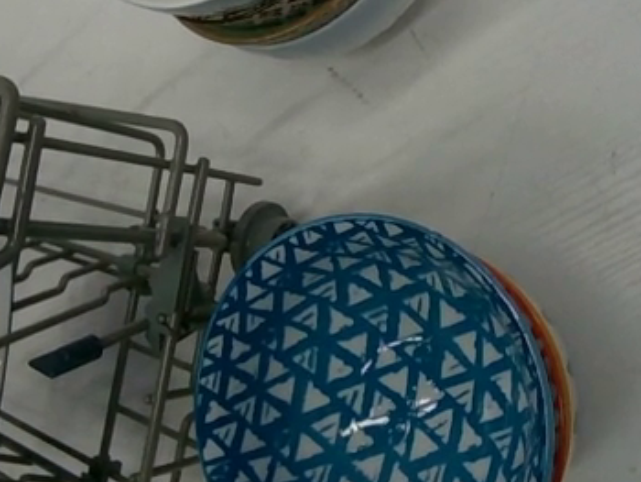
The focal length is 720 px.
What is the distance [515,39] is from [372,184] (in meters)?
0.075

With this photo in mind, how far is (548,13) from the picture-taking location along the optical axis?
0.797 feet

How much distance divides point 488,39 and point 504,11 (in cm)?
1.1

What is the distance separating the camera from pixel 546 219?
24.3 centimetres

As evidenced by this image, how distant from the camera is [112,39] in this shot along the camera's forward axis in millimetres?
348

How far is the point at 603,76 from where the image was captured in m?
0.234

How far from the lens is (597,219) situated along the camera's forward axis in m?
0.236

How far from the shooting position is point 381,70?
0.904 ft

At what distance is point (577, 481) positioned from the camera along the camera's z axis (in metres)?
0.236

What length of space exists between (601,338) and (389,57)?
5.02 inches

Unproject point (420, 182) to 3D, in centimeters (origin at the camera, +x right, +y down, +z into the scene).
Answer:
(3.7, -2.2, 26.6)

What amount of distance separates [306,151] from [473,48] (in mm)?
78

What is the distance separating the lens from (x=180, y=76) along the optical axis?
0.326m

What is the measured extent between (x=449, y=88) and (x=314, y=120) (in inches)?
2.31

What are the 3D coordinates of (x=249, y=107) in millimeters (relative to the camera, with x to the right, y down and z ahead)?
(-30, -57, 307)

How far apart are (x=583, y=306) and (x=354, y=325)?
0.083 metres

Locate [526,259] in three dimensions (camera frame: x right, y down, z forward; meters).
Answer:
(0.070, 0.006, 0.245)

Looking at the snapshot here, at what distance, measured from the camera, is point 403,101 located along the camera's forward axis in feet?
0.889
